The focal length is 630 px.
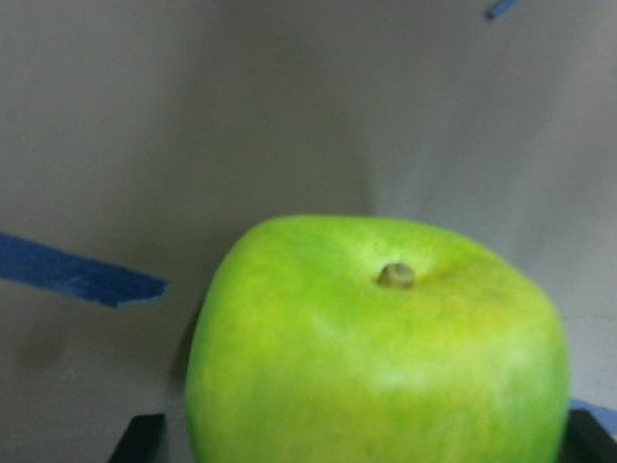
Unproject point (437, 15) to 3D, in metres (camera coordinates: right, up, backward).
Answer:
(0.033, 0.055, -0.158)

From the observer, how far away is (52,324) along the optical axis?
0.482 feet

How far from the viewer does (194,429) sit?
5.39 inches

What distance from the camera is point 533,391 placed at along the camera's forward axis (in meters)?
0.136

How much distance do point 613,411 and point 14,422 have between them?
0.708 ft

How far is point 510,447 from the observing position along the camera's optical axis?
0.123 meters

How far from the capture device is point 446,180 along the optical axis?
0.178 m

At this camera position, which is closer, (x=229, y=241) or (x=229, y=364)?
(x=229, y=364)

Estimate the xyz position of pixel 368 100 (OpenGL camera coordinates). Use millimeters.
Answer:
(15, 33, -159)

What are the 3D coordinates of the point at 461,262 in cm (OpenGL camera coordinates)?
(3.8, -0.8, -15.9)

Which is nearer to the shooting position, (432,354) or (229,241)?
(432,354)

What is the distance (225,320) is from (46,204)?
4.6 cm

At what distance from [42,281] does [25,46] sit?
0.051m

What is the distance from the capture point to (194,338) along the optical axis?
14.9 centimetres

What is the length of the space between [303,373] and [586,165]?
12.8 centimetres

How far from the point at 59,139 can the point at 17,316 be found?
4.2 centimetres

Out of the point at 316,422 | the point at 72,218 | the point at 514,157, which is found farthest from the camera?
the point at 514,157

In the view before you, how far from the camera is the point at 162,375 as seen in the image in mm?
164

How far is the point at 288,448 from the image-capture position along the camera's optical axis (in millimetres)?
118

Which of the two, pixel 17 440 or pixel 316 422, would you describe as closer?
pixel 316 422

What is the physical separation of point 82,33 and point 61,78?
0.010 meters

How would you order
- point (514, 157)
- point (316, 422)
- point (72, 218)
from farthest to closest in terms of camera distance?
1. point (514, 157)
2. point (72, 218)
3. point (316, 422)

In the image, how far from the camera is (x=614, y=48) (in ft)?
0.610
